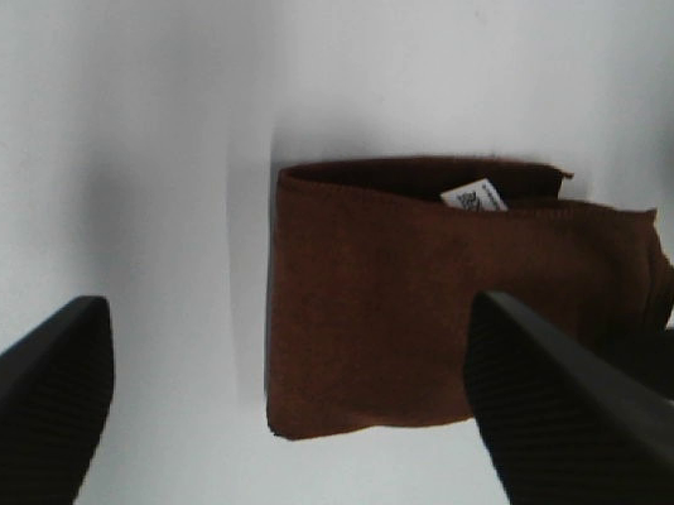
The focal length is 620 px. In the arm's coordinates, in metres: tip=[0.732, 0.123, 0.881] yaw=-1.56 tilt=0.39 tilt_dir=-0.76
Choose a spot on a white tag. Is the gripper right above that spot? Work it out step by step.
White tag: pixel (475, 196)
Spot straight below the gripper: (182, 214)
Error right in the image: about 0.128 m
Error up in the image: about 0.011 m
Image right, in the arm's axes = (cos(yaw), sin(yaw)) = (cos(-1.56), sin(-1.56)) = (0.011, -1.000)
Image up, in the arm's axes = (-sin(yaw), cos(yaw)) = (1.000, 0.011)
Move = error right * image right + error up * image up = 0.128 * (0.011, -1.000) + 0.011 * (1.000, 0.011) = (0.012, -0.128) m
Target = tip + move = (0.732, 0.123) + (0.012, -0.128) = (0.744, -0.005) m
Distance to move = sqrt(0.012^2 + (-0.128)^2) = 0.129 m
Lined up (within 0.02 m)? 0.129 >= 0.02, so no
